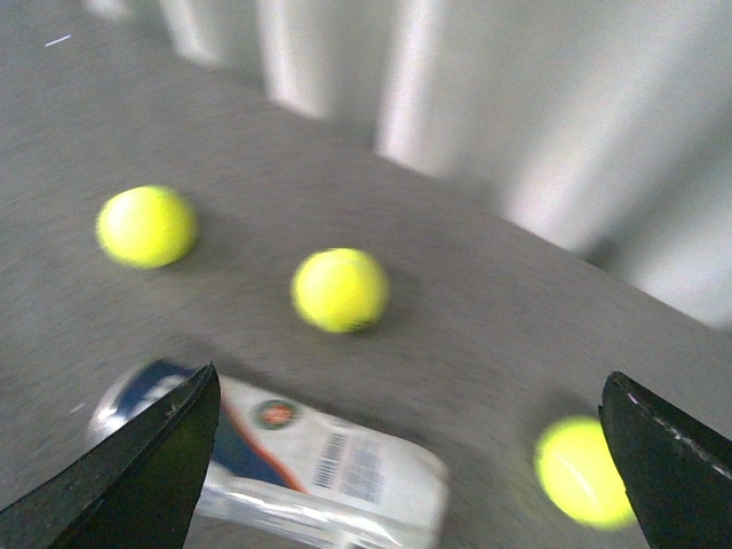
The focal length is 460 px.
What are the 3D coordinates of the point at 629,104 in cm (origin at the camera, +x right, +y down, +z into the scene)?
(18.7, -12.5, 32.1)

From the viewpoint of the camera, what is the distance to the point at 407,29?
37.1cm

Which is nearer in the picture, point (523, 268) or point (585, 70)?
point (585, 70)

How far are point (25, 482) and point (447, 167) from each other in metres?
0.441

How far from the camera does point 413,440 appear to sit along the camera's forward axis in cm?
33.8

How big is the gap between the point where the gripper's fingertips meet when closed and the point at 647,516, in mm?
53

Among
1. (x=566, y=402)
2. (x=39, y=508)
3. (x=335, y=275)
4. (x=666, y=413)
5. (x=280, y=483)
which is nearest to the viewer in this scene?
(x=39, y=508)

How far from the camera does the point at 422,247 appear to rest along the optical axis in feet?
1.395

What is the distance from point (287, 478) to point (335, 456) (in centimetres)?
3.1

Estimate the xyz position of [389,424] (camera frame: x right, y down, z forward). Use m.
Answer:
(0.017, 0.109, 0.343)

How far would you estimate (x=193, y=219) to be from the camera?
421 mm

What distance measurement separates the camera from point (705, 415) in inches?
14.35

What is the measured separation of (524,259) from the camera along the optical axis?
429 mm

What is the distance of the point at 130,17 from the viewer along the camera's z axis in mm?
555

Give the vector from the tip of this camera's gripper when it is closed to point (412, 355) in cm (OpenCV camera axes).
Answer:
(3.0, 3.9, 27.2)

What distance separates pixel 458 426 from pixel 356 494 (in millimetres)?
115

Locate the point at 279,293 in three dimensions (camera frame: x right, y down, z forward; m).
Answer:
(-0.074, 0.011, 0.390)

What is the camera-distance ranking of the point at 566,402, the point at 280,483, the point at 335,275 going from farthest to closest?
the point at 566,402, the point at 335,275, the point at 280,483

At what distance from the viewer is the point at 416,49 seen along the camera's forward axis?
0.373m

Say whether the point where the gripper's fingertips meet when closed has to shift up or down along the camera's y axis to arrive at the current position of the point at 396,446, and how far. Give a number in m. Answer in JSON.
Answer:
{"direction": "down", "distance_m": 0.083}

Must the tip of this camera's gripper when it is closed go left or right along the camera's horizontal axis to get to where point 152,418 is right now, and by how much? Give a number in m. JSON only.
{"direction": "left", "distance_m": 0.046}

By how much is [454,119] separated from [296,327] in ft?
0.791

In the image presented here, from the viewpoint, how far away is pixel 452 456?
33.4 centimetres

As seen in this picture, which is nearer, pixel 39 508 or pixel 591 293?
pixel 39 508

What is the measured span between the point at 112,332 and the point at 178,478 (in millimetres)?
325

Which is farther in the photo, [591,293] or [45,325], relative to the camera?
[591,293]

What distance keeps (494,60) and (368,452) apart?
315 millimetres
